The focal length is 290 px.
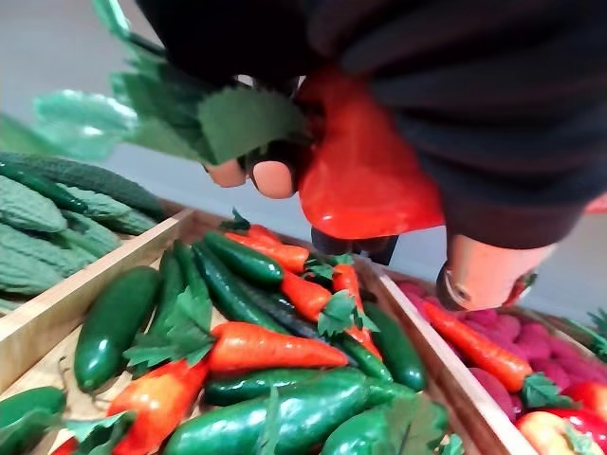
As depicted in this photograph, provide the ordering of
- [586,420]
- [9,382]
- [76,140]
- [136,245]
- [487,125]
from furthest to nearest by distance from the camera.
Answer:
[136,245] → [586,420] → [9,382] → [76,140] → [487,125]

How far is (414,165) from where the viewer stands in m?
0.092

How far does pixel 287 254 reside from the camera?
1.341 ft

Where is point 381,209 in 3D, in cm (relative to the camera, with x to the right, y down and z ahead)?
(2.5, -1.0, 10.4)

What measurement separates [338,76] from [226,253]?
32.1 centimetres

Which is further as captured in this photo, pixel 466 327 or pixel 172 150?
pixel 466 327

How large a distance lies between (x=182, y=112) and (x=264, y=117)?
29 millimetres

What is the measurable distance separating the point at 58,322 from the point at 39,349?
0.070ft

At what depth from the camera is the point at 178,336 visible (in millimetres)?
214

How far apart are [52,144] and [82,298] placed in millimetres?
209

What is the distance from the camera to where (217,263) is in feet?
1.181

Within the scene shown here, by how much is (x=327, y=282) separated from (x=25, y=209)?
0.320 meters

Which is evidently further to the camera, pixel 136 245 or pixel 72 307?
pixel 136 245

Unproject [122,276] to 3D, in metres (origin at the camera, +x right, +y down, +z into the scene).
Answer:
(-0.187, 0.041, 0.284)

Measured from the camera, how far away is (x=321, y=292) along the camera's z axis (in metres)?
0.327

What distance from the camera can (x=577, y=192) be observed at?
6.6 cm

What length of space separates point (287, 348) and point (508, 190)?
22.0 cm

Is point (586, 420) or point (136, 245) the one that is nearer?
point (586, 420)

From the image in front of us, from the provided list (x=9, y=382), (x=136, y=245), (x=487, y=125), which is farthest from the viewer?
(x=136, y=245)

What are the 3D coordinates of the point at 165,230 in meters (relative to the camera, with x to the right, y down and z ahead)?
(-0.197, -0.006, 0.385)

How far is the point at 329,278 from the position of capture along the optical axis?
39.3cm

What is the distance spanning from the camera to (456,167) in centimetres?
7.4

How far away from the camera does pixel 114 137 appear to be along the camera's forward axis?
9.1 cm
